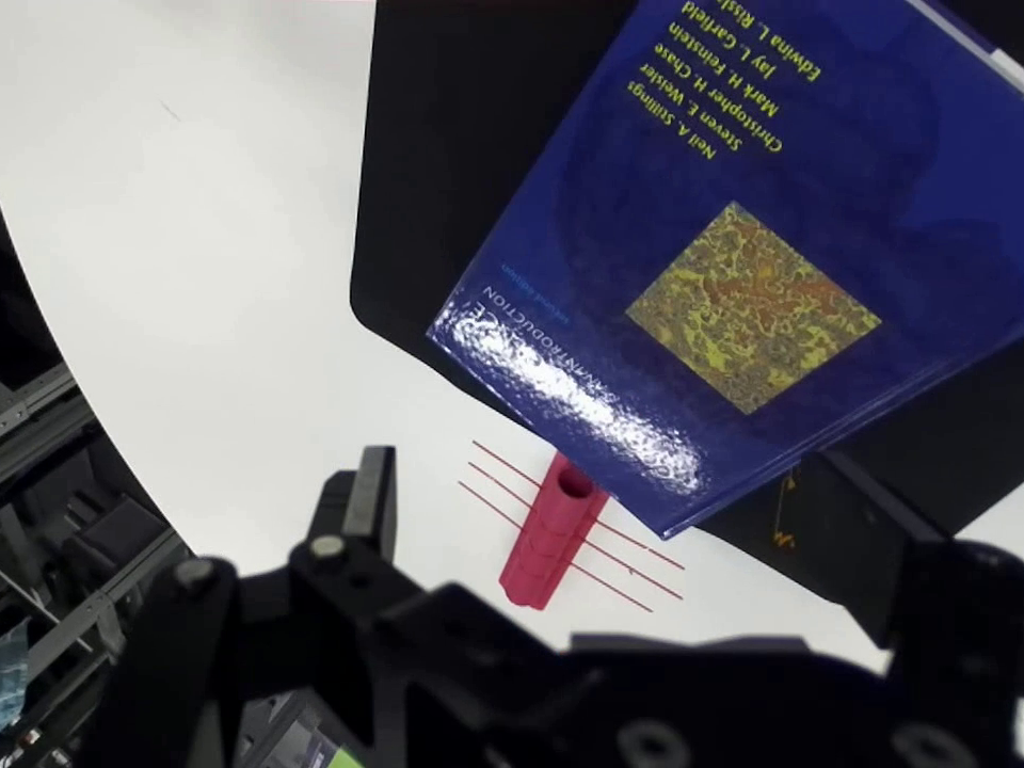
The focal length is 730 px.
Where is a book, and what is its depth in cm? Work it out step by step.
Location: (817, 206)
Edges: (577, 99), (939, 379)
Apparent size = √((939 - 577)² + (379 - 99)²) = 458 px
Real size ≈ 18.1 cm
Depth = focal length × real size / apparent size = 730 × 18.1 / 458 = 28.8 cm
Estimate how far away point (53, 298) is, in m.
0.758
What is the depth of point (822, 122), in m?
0.258
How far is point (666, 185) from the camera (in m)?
0.301
